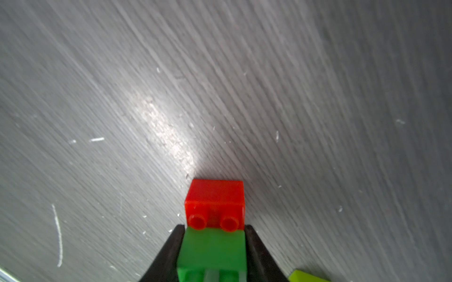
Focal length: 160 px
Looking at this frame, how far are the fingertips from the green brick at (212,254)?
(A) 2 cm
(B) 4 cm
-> A
